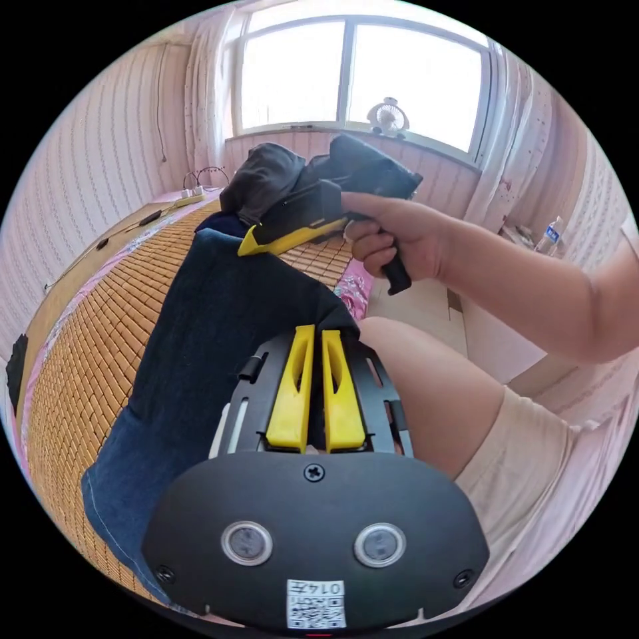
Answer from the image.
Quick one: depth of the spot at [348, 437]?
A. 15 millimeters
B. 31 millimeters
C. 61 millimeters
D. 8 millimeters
C. 61 millimeters
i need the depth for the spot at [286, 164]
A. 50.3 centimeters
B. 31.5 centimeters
A. 50.3 centimeters
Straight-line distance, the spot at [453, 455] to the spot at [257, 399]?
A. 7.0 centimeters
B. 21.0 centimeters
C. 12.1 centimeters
B. 21.0 centimeters
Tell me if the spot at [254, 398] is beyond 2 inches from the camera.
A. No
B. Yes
B. Yes
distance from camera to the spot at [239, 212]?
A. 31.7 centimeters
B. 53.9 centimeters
B. 53.9 centimeters
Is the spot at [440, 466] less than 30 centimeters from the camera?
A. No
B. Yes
B. Yes
